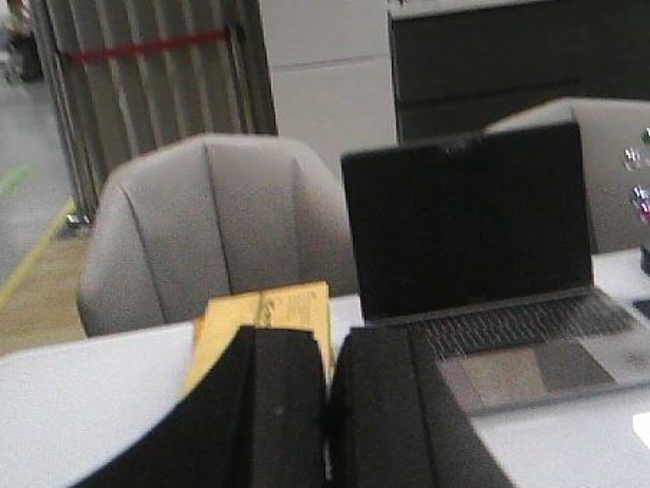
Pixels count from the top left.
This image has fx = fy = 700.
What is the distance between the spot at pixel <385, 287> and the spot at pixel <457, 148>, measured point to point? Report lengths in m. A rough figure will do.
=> around 0.19 m
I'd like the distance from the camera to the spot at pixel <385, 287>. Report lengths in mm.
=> around 866 mm
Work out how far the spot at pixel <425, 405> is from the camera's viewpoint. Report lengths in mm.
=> around 95 mm
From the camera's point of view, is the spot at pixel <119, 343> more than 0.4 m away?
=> yes
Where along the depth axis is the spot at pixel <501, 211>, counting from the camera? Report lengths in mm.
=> around 862 mm
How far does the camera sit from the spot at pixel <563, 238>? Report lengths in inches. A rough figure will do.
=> around 35 in
